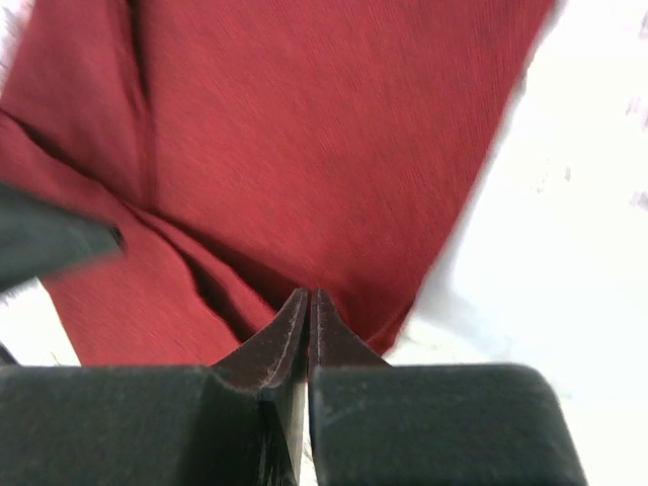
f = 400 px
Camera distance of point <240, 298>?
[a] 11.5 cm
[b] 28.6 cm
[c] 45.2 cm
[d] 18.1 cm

d

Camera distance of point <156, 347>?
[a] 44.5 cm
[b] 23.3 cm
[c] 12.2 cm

b

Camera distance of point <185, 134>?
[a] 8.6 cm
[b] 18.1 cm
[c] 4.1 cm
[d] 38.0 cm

b

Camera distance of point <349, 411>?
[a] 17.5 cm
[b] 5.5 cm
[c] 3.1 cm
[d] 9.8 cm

c

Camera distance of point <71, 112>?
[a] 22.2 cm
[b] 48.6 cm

a

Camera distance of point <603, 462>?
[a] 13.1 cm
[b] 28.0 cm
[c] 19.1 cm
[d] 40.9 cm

a

